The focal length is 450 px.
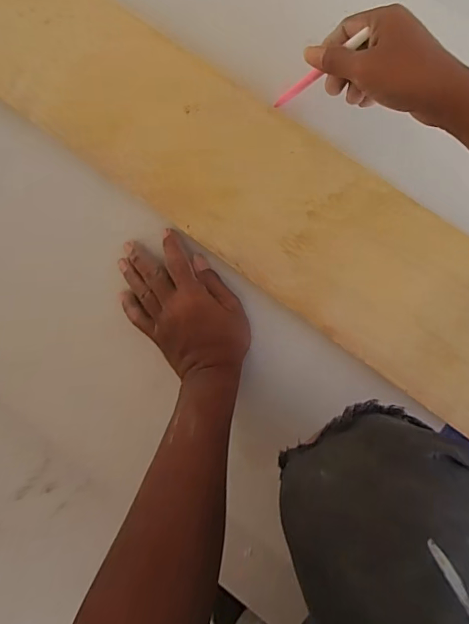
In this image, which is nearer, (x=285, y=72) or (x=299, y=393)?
(x=285, y=72)

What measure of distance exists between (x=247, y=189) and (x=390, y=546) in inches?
11.81

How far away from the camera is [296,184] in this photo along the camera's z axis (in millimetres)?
415

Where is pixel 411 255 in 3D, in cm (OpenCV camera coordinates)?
(16.6, -5.6, 40.3)

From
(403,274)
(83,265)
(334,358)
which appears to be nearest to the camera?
(403,274)

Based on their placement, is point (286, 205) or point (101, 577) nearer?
point (101, 577)

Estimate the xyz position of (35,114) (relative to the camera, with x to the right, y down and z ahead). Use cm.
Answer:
(-21.0, -21.3, 45.7)

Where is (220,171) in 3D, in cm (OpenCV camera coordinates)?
(-1.3, -14.4, 43.1)

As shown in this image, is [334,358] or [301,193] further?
[334,358]

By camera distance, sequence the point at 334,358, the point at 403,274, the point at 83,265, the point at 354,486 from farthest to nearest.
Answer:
the point at 83,265
the point at 334,358
the point at 403,274
the point at 354,486

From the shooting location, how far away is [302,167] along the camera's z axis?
0.410 m

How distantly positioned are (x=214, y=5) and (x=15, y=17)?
0.211 m

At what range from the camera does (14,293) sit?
66.2cm

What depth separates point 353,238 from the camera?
415 millimetres

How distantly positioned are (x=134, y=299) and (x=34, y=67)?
0.259 m

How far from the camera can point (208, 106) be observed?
41.6 cm

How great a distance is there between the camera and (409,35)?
0.274 meters

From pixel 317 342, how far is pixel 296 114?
0.258 m

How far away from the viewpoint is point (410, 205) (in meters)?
0.395

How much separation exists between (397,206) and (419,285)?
7.6cm

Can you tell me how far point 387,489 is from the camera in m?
0.307

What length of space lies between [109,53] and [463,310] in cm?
42.8

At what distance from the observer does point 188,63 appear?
41.6 cm
